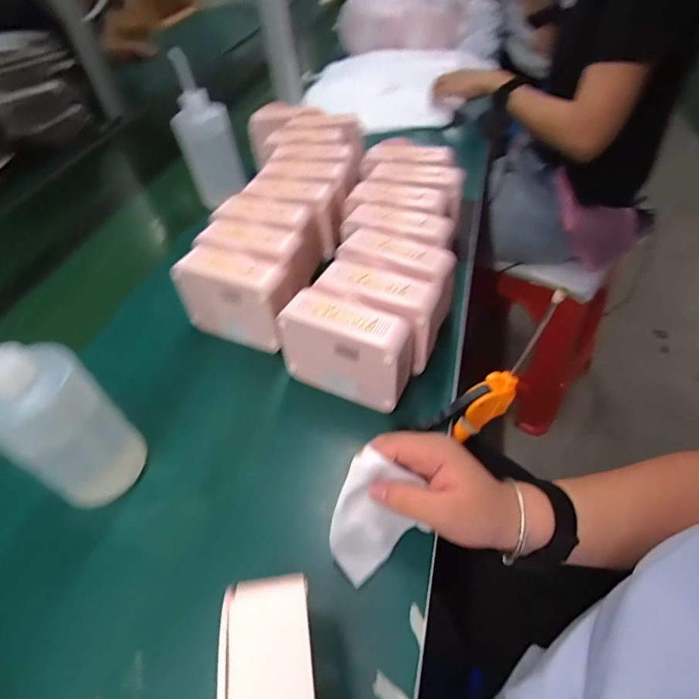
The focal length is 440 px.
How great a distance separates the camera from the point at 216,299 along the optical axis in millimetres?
479

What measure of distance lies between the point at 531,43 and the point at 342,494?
168.0 cm

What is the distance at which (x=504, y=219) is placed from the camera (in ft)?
2.909

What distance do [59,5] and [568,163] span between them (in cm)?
104.3

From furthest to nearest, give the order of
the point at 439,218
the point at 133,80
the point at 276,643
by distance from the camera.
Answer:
the point at 133,80
the point at 439,218
the point at 276,643

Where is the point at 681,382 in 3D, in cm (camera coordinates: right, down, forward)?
(97.4, 9.6, 128.3)

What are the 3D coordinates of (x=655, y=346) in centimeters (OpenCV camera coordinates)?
(94.1, -1.1, 134.2)

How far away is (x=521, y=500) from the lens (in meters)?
0.353

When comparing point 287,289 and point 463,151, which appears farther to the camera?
point 463,151

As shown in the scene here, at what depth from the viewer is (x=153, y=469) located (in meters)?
0.419

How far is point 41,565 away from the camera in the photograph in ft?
1.248

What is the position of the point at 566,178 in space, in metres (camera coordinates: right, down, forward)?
(0.374, -0.295, 0.751)

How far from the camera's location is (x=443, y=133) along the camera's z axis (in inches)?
34.20

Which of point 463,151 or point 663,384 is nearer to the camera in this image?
point 463,151

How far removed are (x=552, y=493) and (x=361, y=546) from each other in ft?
0.536

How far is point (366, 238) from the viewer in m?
0.484

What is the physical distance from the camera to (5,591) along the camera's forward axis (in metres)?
0.375

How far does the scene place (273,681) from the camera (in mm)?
230

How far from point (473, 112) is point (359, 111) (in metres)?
0.319

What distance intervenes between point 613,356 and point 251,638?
1.412 meters

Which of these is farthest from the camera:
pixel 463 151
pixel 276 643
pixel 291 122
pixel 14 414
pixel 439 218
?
pixel 463 151

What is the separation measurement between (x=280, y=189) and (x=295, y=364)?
0.245 m

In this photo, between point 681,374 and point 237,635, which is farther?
point 681,374
